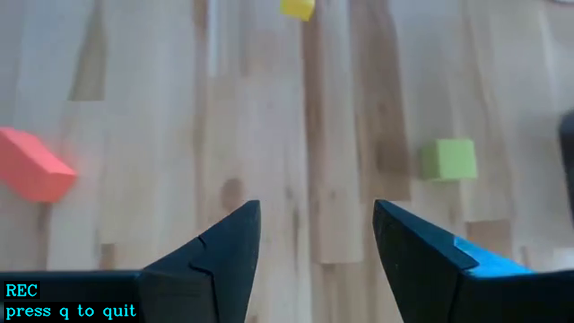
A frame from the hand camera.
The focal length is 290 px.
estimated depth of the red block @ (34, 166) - 22.3 centimeters
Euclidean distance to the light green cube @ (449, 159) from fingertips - 16.0 centimeters
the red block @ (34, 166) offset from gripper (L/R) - 21.1 centimeters to the left
